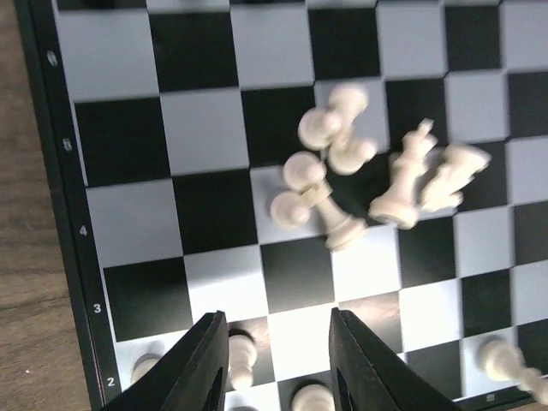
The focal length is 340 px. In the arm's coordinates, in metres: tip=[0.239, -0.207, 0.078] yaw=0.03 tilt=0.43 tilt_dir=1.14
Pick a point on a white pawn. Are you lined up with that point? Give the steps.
White pawn: at (242, 351)
Going straight down, the gripper lands at: (256, 283)
Error right in the picture ≈ -0.007 m
Error up in the picture ≈ -0.026 m
Picture right, in the arm's axes = (cos(yaw), sin(yaw)) = (cos(0.03), sin(0.03)) = (1.000, 0.030)
Picture up, in the arm's axes = (-sin(yaw), cos(yaw)) = (-0.030, 1.000)
Move = error right × picture right + error up × picture up = -0.007 × (1.000, 0.030) + (-0.026) × (-0.030, 1.000) = (-0.006, -0.026) m
Goal = tip + move = (0.239, -0.207) + (-0.006, -0.026) = (0.233, -0.233) m
Distance to move = √((-0.006)² + (-0.026)²) = 0.027 m
Lined up (within 0.02 m)? 0.027 ≥ 0.02, so no
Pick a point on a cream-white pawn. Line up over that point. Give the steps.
Cream-white pawn: at (501, 359)
Going straight down, the gripper lands at: (256, 283)
Error right in the picture ≈ 0.119 m
Error up in the picture ≈ -0.044 m
Picture right, in the arm's axes = (cos(yaw), sin(yaw)) = (cos(0.03), sin(0.03)) = (1.000, 0.030)
Picture up, in the arm's axes = (-sin(yaw), cos(yaw)) = (-0.030, 1.000)
Move = error right × picture right + error up × picture up = 0.119 × (1.000, 0.030) + (-0.044) × (-0.030, 1.000) = (0.120, -0.040) m
Goal = tip + move = (0.239, -0.207) + (0.120, -0.040) = (0.359, -0.247) m
Distance to move = √(0.120² + (-0.040)²) = 0.126 m
Lined up before moving (within 0.02 m)? 0.126 ≥ 0.02, so no
